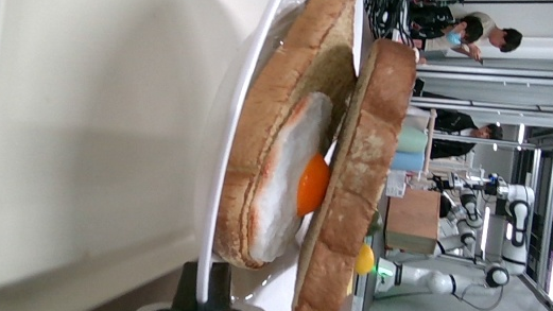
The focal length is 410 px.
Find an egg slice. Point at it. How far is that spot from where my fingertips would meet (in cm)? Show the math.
Where the fingertips would meet: pixel (205, 286), depth ≈ 16.4 cm
Egg slice: pixel (276, 222), depth ≈ 19.6 cm
Forward = object depth - fingertip depth = 19.6 - 16.4 = 3.2 cm
Right of the fingertips ≈ 3.2 cm
Down from the fingertips ≈ -1.9 cm
Straight-line distance = √(forward² + right² + down²) = √(3.2² + 3.2² + (-1.9)²) = 4.9 cm
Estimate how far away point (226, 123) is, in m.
0.125
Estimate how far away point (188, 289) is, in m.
0.138
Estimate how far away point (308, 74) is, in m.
0.191
